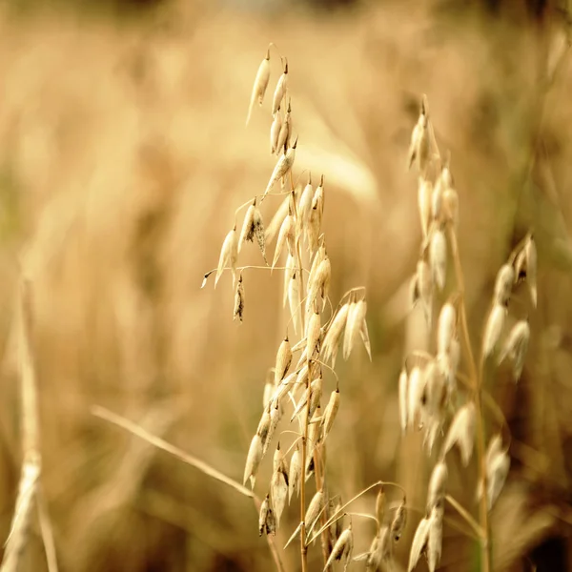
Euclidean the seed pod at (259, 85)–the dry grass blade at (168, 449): 11.0 centimeters.
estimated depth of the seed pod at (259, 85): 26.4 centimeters.
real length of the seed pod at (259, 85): 2.3 centimeters.
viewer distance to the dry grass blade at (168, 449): 26.1 centimeters.
